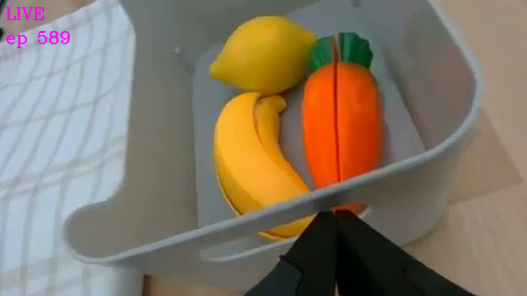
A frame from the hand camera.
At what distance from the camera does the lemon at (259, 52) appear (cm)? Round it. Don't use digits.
Nineteen centimetres
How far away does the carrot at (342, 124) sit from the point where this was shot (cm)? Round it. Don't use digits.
Fifteen centimetres
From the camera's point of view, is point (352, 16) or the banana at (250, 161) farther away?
Point (352, 16)
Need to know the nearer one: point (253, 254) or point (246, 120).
Point (253, 254)
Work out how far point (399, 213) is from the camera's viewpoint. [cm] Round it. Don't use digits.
Twelve centimetres
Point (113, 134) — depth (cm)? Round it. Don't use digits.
Twenty-three centimetres
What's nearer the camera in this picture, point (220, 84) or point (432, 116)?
Point (432, 116)
